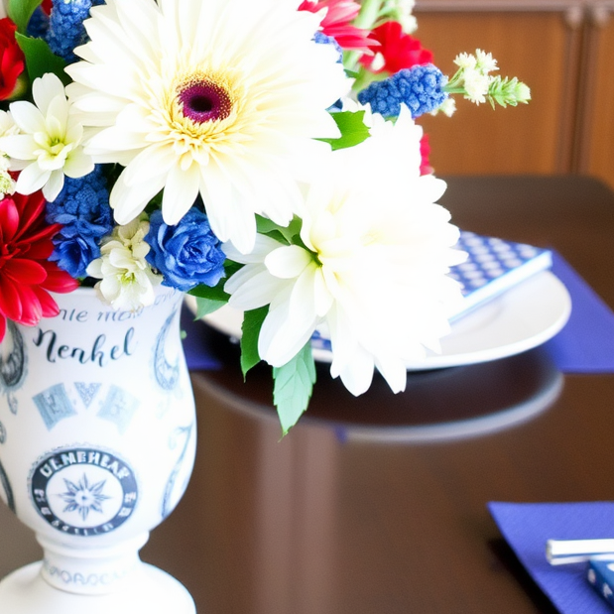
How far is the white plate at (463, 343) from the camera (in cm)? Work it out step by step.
Edges: (230, 338), (570, 301)
Physical size ~ 22.3 cm
Apparent size = sqrt((570 - 230)**2 + (338 - 301)**2) = 342 px
Focal length ~ 3580 px
Depth = focal length * physical size / apparent size = 3580 * 22.3 / 342 = 233.4 cm
